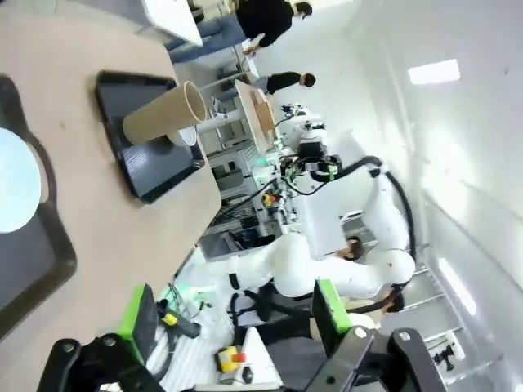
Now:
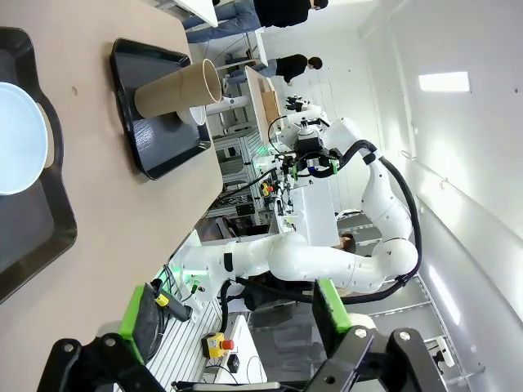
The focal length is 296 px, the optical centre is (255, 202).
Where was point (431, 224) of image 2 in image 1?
[437, 216]
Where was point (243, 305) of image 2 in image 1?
[256, 316]
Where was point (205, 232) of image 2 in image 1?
[212, 248]
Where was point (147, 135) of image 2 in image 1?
[139, 160]
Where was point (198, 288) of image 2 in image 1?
[205, 305]
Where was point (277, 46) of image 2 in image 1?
[266, 56]
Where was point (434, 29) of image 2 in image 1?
[419, 22]
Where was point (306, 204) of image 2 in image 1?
[309, 211]
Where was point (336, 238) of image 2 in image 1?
[342, 242]
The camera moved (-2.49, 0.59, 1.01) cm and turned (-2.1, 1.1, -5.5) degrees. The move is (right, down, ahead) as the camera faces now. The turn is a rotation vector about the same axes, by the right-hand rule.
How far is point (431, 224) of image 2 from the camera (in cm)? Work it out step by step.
Same point in image 1: (437, 216)
Lens distortion: too large to triangulate
Estimated depth: about 334.3 cm
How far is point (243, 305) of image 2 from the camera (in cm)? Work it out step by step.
Same point in image 1: (256, 316)
Lens distortion: too large to triangulate
Estimated depth: about 234.8 cm
